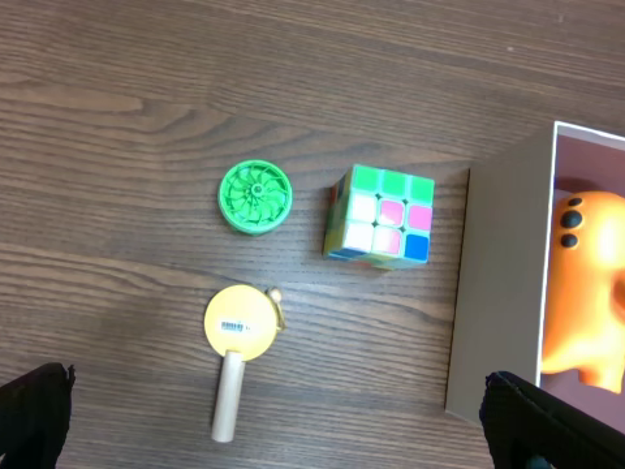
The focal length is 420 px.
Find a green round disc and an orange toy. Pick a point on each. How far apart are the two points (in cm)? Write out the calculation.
Green round disc: pixel (255, 188), depth ≈ 29.5 cm
Orange toy: pixel (599, 295), depth ≈ 27.2 cm
Difference across the image ≈ 23.6 cm
Depth difference = 29.5 - 27.2 = 2.3 cm
Total distance = sqrt(difference across the image^2 + depth difference^2) = sqrt(23.6^2 + 2.3^2) = 23.7 cm
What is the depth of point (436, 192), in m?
0.34
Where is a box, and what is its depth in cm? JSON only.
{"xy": [573, 158], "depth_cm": 28.7}
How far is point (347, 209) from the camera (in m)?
0.27
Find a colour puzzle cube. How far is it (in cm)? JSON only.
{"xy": [383, 199], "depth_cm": 27.0}
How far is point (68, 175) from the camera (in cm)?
30.2
